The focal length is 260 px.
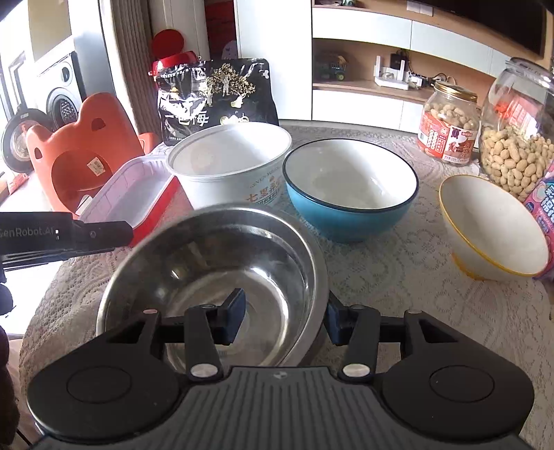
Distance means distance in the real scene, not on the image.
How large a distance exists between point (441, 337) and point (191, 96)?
1.547 ft

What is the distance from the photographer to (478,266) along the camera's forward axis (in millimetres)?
183

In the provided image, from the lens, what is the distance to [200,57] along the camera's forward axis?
116.0 cm

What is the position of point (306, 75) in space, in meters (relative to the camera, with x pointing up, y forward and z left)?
(0.952, 1.342, -0.156)

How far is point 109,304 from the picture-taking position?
130 mm

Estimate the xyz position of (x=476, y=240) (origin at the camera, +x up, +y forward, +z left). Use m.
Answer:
(-0.008, 0.264, -0.253)

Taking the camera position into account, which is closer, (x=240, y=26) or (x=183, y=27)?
(x=183, y=27)

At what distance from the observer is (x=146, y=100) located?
1208mm

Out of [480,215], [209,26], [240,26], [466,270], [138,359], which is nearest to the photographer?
[138,359]

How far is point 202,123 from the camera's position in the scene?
0.41 m

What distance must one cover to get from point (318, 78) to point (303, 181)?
151.2 cm

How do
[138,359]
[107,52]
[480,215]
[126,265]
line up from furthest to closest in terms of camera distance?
[107,52] > [480,215] > [126,265] > [138,359]

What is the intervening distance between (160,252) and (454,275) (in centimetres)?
28.5

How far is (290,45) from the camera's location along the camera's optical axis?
1.22 metres

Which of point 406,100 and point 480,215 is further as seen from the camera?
point 406,100

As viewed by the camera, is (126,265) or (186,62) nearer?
(126,265)

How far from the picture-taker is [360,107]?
56.21 inches

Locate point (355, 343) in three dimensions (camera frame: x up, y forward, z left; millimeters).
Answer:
(-32, 69, -22)

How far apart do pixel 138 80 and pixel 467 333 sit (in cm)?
164.9

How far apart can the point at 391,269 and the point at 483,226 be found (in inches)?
6.02

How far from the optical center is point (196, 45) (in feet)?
3.87

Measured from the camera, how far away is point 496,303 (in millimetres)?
200

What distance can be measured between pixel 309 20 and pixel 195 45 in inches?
26.85
